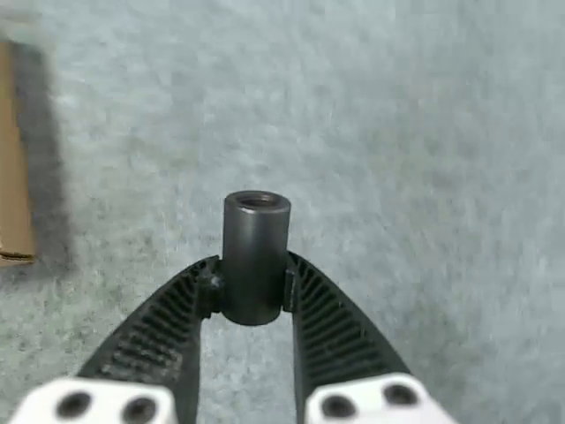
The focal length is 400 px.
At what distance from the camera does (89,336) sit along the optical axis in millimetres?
249

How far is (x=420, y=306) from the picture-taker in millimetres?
259

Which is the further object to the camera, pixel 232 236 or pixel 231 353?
pixel 231 353

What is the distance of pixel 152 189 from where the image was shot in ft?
0.846

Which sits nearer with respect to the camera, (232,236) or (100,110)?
(232,236)

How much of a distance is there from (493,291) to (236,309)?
0.689 ft

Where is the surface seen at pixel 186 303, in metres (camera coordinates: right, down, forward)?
(-0.024, 0.026, 0.106)

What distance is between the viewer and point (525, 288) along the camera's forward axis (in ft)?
0.866

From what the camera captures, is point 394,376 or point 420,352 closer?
point 394,376

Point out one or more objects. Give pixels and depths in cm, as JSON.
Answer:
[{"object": "black sleeve", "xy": [256, 231], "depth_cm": 11.2}]

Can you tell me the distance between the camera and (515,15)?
28.1 cm

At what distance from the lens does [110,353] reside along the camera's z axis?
8.7cm

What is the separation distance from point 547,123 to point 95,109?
0.303m

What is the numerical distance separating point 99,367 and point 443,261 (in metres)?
0.231

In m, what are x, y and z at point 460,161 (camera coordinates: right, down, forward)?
(0.122, -0.030, 0.270)

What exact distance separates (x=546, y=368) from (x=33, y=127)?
36.5cm

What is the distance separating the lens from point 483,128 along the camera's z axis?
0.894ft

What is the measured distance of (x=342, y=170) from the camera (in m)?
0.265
